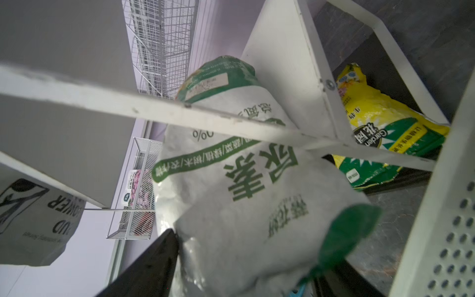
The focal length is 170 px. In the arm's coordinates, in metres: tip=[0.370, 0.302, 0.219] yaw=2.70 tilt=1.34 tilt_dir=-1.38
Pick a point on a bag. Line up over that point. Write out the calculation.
Bag: at (388, 126)
Going straight down, the gripper lands at: (432, 237)
Offset right in the picture ≈ 0.016 m (as if seen from straight overhead; perspective puts the point's pixel left of the landing spot)
Offset up in the picture ≈ 0.098 m
Picture right, in the arm's axes = (cos(yaw), sin(yaw)) = (cos(2.70), sin(2.70)) = (-0.904, 0.427)
Picture up, in the arm's axes = (-sin(yaw), cos(yaw)) = (-0.427, -0.904)
Move = offset right * picture right + offset up * picture up = 0.016 * (-0.904, 0.427) + 0.098 * (-0.427, -0.904) = (-0.056, -0.082) m
Target = tip + move = (0.370, 0.302) + (-0.056, -0.082) = (0.314, 0.220) m
Length of the move = sqrt((-0.056)^2 + (-0.082)^2) = 0.099 m
Lined up to begin with (within 0.02 m)? 0.099 >= 0.02, so no
